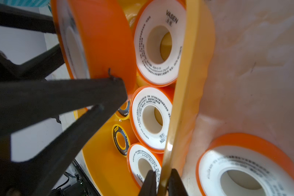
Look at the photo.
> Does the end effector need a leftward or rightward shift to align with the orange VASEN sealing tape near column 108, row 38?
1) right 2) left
2
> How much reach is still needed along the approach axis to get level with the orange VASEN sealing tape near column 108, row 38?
0.013 m
